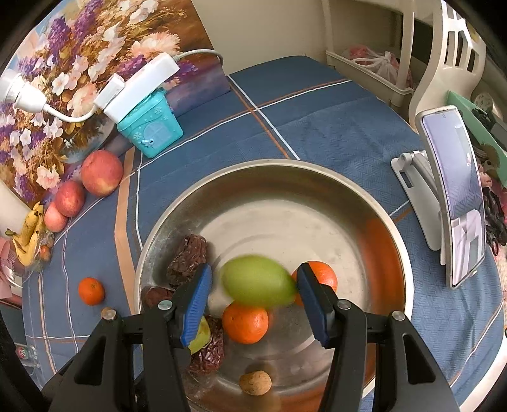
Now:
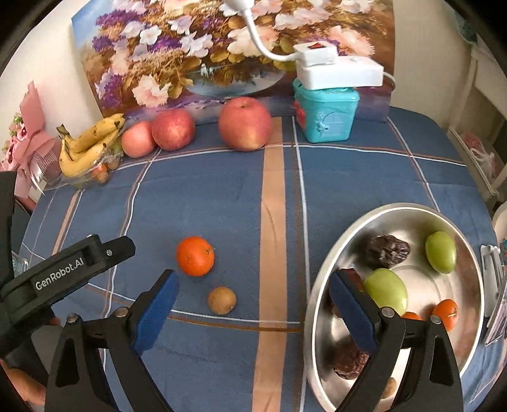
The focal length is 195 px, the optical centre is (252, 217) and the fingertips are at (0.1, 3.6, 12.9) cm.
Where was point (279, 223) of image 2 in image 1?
[126, 247]
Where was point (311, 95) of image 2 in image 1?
[120, 126]
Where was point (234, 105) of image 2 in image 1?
[86, 164]
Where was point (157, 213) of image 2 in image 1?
[76, 269]
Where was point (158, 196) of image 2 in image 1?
[73, 257]
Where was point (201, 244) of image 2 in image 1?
[87, 282]
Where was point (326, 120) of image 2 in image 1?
[146, 135]
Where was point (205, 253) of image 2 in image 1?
[91, 287]
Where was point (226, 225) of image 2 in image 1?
[103, 262]
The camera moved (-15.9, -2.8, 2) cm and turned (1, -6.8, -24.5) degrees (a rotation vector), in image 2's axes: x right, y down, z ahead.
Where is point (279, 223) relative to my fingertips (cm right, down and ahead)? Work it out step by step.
Same point in image 1: (126, 247)
Lens distortion: too large to triangulate
Depth ≈ 19.7 cm
Right of the camera = (x - centre x) × depth / focal length = (279 - 252) × 19.7 / 195 = 2.7 cm
Down from the camera = (y - centre y) × depth / focal length = (223 - 217) × 19.7 / 195 = 0.6 cm
Offset = (right, down, depth) - fingertips = (2.7, 0.6, 19.7) - (0.1, 3.6, 12.9) = (2.6, -3.0, 6.8) cm
Would the fingertips close on that exact spot? no
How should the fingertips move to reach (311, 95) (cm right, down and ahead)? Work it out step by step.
Same point in image 1: (120, 126)
Lens distortion: too large to triangulate
Depth ≈ 19.3 cm
Right of the camera ≈ 7.1 cm
Down from the camera ≈ -14.7 cm
Offset = (right, down, depth) - fingertips = (7.1, -14.7, 19.3) - (0.1, 3.6, 12.9) = (7.0, -18.3, 6.4) cm
Would the fingertips close on that exact spot? no
